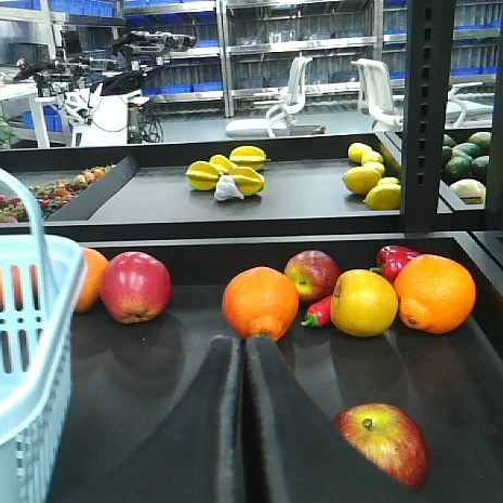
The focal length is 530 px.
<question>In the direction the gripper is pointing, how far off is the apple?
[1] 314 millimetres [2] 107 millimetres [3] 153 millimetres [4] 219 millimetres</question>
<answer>4</answer>
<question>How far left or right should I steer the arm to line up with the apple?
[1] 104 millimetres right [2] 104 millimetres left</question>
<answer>1</answer>
